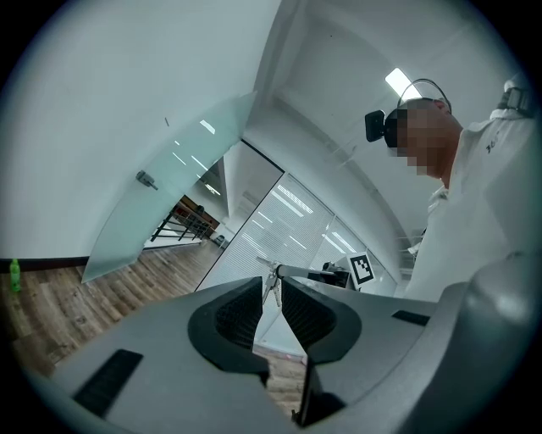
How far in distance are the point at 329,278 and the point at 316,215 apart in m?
1.669

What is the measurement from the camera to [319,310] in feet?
0.199

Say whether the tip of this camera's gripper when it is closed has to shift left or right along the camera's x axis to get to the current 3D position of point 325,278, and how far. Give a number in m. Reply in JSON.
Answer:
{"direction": "right", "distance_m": 0.092}

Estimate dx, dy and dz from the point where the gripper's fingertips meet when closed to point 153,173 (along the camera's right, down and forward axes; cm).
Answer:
(-78.8, -34.7, 54.6)

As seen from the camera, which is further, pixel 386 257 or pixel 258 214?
pixel 386 257

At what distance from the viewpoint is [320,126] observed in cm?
170.4

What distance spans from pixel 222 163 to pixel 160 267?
202.0cm

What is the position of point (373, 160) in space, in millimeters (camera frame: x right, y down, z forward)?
(1644, -908, 1635)

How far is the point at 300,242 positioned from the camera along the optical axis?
1641mm

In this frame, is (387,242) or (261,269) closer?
(261,269)

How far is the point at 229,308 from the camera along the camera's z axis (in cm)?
6.2

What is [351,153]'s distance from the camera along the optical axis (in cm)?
179.4

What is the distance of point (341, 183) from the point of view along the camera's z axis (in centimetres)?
198.3

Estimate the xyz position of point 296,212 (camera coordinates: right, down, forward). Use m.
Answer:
(0.352, -0.065, 1.691)

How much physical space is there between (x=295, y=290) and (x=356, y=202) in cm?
251.5

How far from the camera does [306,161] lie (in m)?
1.807

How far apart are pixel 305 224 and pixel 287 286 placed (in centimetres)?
168.1

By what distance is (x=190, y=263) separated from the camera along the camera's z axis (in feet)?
8.599

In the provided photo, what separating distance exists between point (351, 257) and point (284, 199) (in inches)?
57.94

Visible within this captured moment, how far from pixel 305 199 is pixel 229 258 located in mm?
1244

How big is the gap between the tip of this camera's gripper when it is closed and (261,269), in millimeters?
1459

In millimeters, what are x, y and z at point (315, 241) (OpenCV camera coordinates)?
(627, 336, 1717)

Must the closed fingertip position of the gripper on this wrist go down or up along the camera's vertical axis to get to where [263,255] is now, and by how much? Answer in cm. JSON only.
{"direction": "down", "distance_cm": 40.3}

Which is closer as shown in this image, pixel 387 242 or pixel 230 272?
pixel 230 272

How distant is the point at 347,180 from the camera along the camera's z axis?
2039mm
